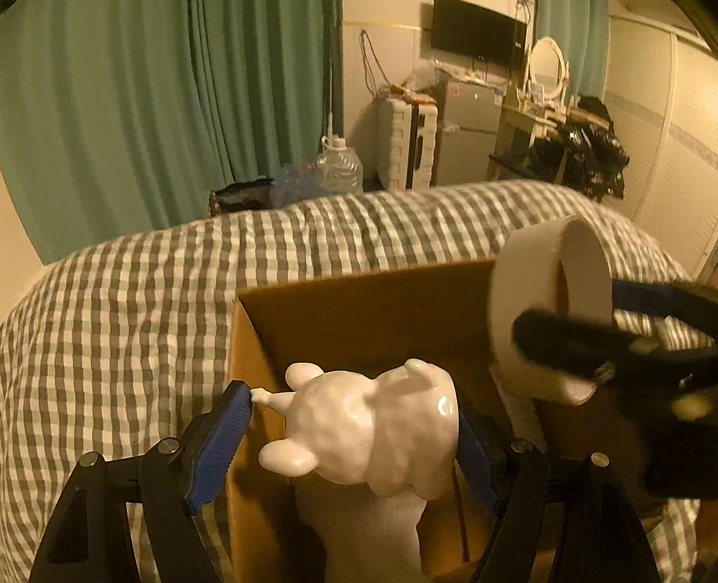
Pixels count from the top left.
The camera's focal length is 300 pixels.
**Question:** Give me the depth of the spot at (x=161, y=437). Use centimeters. Tell me briefly.
**Answer:** Looks like 15.8 cm.

**Question:** Tell me the distance from the viewpoint to the spot at (x=342, y=402). Use centimeters. Answer in a sentence.
**Answer:** It's 9.4 cm away.

**Question:** am i right that the spot at (x=287, y=224) is further from camera than the spot at (x=138, y=271)
Answer yes or no.
**Answer:** yes

**Question:** From this vantage point, how far off is the spot at (x=350, y=88), in centimeters? Answer in a sentence.
**Answer:** It's about 166.5 cm away.

**Question:** Could you estimate how far the spot at (x=488, y=100) is from the camera, in centimeters? Tell me briefly.
**Answer:** Depth: 144.9 cm.

**Question:** How far away does the spot at (x=508, y=88) sit from the point where this was shot, in centimeters? Tell me briefly.
**Answer:** About 162.5 cm.

**Question:** Between the spot at (x=138, y=271) and the spot at (x=508, y=88), how far is it, in centimeters? Answer in a sentence.
**Answer:** It comes to 241.0 cm.

